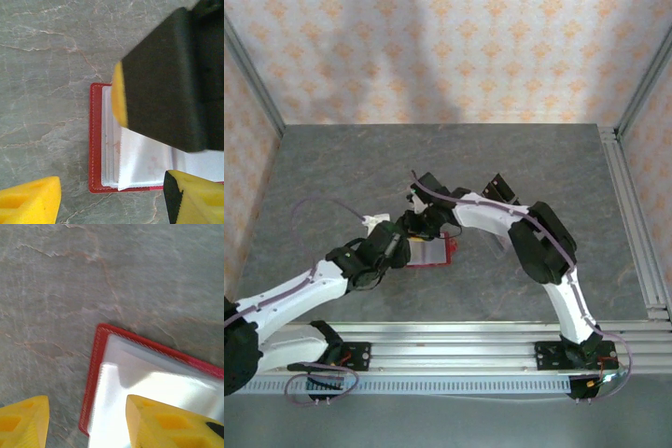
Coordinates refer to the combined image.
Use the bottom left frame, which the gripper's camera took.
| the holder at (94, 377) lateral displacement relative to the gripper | 0.6 centimetres to the right. |
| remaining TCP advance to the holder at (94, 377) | 4.4 centimetres. |
